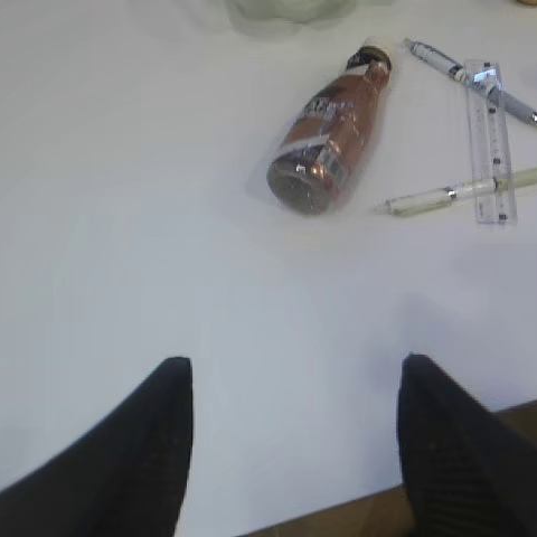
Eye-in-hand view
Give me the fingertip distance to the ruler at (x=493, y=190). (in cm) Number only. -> 35.7
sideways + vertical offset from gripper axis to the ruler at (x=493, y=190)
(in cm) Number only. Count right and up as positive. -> (15.8, -3.8)
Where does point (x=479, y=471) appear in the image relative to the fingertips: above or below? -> below
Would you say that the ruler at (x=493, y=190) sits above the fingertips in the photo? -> yes
